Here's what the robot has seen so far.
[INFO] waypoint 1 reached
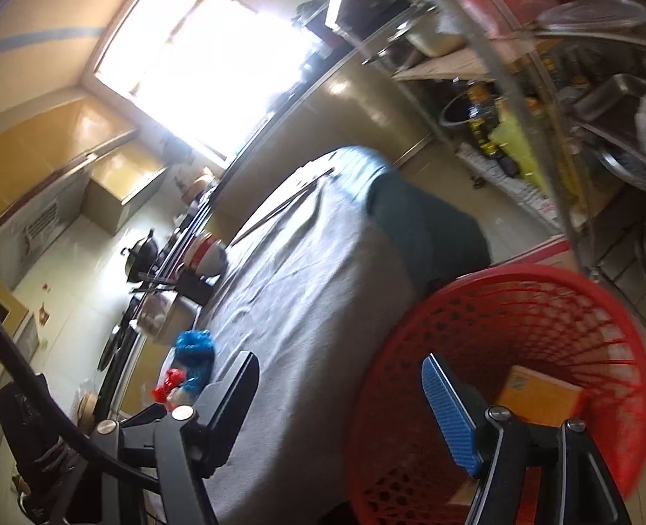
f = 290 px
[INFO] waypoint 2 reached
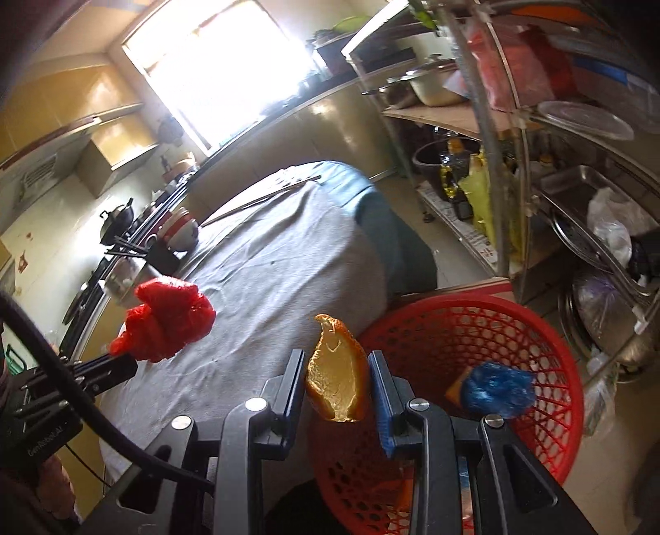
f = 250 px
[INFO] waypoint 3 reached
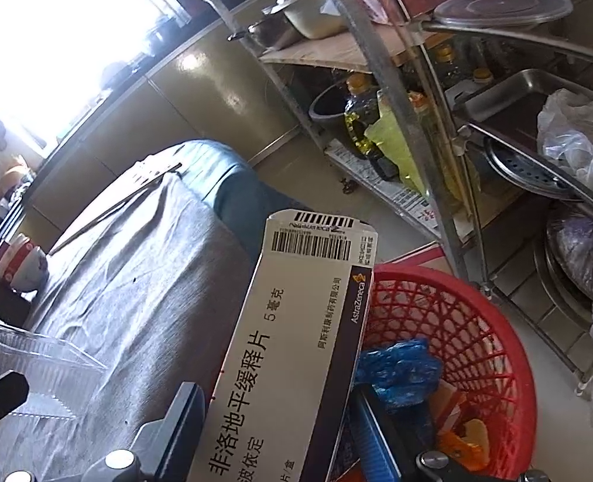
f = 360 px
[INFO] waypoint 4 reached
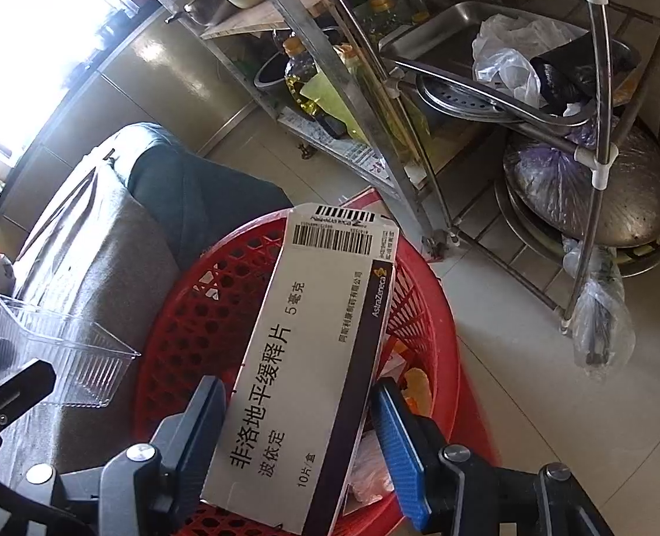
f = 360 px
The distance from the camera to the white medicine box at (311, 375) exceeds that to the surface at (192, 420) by 27 mm.
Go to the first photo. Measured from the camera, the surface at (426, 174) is 1418 mm away.
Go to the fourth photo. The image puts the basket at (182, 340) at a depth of 274 mm.
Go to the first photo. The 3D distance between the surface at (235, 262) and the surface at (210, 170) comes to 1775 mm.
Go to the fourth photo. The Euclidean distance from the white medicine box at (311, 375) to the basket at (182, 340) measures 196 mm.
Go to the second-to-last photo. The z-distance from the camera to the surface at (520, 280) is 684 mm.
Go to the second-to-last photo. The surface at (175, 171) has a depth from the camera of 537 mm.
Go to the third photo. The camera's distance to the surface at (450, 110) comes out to 460 mm.
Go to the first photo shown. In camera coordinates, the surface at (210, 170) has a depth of 2156 mm.
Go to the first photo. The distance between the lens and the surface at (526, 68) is 259 mm.
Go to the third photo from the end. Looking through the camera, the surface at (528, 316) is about 176 mm away.
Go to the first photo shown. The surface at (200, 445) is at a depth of 66 mm.
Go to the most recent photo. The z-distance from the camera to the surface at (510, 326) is 626 mm.
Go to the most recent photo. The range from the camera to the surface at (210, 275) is 282 mm.
